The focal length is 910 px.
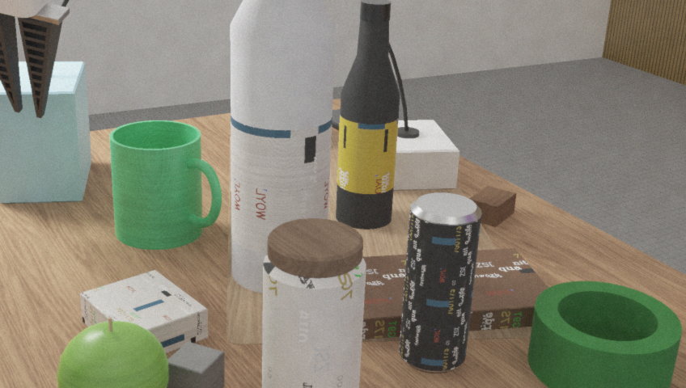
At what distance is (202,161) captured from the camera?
0.858 m

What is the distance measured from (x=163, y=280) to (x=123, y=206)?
5.37 inches

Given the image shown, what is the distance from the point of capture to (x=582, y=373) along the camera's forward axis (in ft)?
2.198

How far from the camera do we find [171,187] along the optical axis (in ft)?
2.826

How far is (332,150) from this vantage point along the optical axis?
115.9cm

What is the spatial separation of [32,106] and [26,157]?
57mm

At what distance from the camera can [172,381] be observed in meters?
0.654

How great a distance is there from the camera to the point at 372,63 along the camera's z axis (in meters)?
0.889

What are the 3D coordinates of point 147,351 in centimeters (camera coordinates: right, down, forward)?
(-13.2, 10.6, 61.2)

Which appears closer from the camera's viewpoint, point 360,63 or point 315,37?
point 315,37

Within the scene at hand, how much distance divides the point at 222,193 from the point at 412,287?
0.389 m

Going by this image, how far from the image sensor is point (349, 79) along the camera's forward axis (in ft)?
2.960

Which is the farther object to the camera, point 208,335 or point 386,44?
point 386,44

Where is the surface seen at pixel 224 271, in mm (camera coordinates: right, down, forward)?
(-111, 72, 847)

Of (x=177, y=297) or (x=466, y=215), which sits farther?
(x=177, y=297)

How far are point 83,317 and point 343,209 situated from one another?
30.4 cm

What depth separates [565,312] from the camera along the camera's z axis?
739 mm
